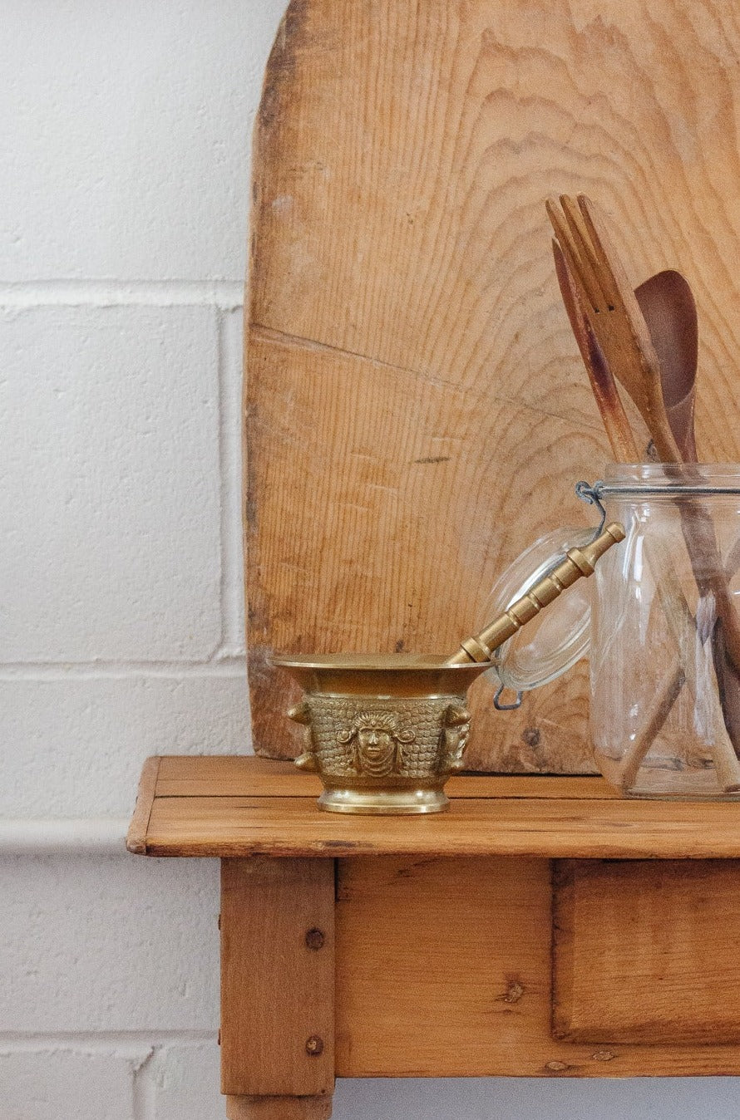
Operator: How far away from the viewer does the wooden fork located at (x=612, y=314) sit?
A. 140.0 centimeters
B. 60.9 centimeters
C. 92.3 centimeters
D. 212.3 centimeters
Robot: C. 92.3 centimeters
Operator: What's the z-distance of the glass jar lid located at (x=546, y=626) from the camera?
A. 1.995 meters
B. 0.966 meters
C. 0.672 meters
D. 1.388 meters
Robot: B. 0.966 meters
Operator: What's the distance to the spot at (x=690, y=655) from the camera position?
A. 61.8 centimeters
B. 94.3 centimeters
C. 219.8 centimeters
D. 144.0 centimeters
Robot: B. 94.3 centimeters
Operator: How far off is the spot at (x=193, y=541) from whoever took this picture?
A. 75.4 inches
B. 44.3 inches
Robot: B. 44.3 inches
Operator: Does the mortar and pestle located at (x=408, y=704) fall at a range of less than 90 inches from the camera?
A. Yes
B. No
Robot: A. Yes
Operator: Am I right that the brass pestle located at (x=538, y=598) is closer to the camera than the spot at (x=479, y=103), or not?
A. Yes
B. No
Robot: A. Yes
